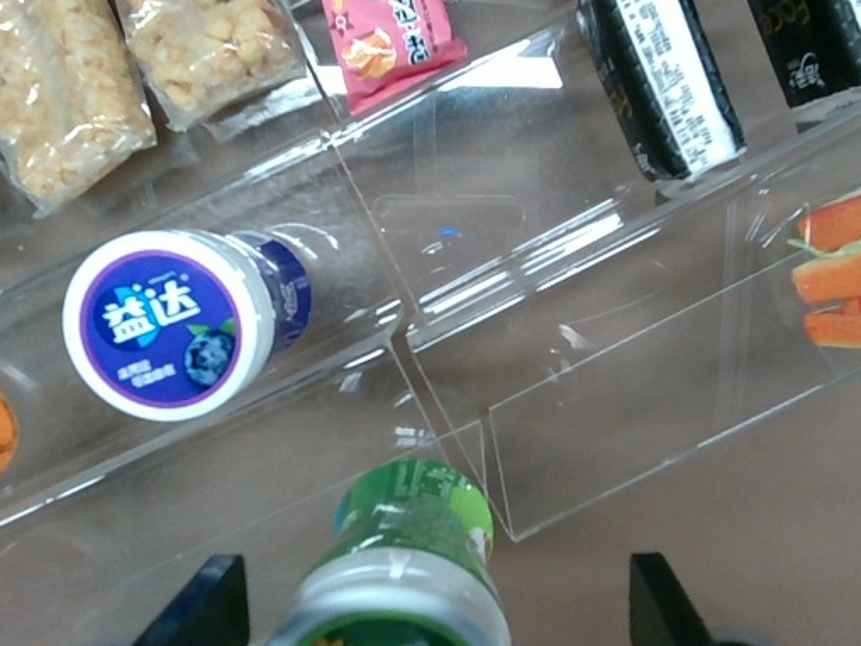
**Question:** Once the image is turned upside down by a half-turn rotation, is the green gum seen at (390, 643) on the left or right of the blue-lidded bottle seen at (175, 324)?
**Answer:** Left

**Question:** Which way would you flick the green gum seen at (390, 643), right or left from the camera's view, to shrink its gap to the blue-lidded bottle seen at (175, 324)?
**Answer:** Left

